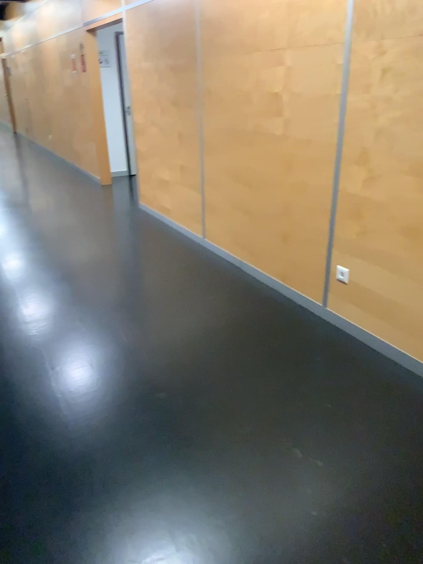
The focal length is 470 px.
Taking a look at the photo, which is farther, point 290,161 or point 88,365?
point 290,161

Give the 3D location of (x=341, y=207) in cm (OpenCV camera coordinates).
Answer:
(73, -38, 261)

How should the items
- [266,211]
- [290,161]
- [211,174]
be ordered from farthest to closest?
[211,174] > [266,211] > [290,161]

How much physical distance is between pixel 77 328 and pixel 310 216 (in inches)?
63.3

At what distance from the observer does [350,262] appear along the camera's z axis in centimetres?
263

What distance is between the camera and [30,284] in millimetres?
3564

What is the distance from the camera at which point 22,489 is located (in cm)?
175

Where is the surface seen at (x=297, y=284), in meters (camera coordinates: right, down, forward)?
(0.58, 0.06, 3.13)

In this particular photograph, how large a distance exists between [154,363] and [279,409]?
743 millimetres

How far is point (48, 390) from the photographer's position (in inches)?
91.4

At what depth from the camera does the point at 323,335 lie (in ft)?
9.09

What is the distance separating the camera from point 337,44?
2395 millimetres

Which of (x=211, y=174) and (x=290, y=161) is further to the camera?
(x=211, y=174)

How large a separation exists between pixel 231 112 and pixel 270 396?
2.10m

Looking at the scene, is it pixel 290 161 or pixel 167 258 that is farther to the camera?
pixel 167 258

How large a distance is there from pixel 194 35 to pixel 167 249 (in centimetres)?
177

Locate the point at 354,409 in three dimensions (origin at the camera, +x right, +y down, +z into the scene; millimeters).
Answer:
(662, 615, 2141)

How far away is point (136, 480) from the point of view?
1779 mm

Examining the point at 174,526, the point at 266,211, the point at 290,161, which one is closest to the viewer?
the point at 174,526

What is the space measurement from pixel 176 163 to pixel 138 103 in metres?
0.99

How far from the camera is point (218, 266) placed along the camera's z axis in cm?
384

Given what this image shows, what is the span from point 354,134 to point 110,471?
1967 millimetres

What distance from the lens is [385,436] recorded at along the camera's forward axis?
6.47ft
